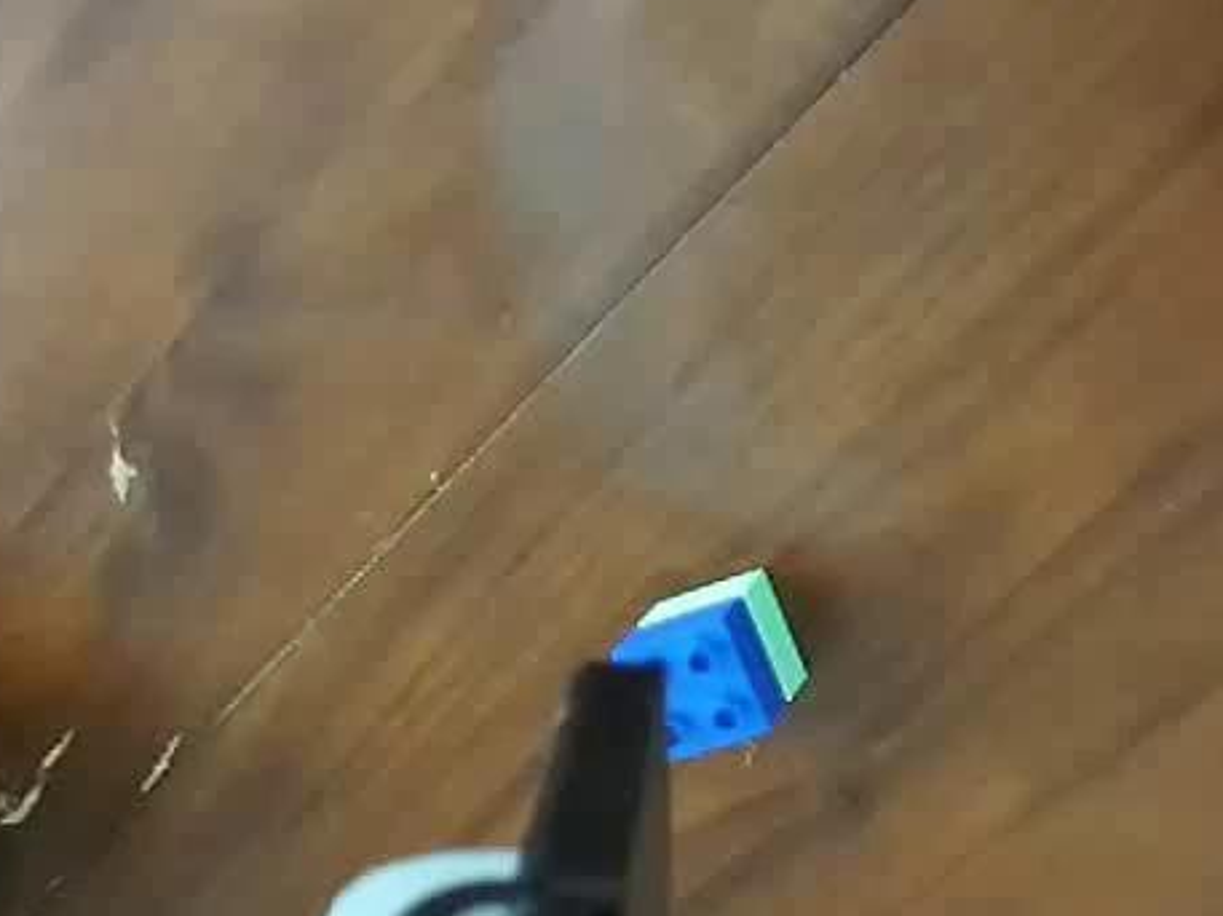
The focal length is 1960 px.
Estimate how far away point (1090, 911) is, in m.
0.526
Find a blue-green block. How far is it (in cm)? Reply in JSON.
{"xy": [710, 665], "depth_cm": 49.0}
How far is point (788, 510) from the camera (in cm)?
51.7
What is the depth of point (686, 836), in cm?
55.2
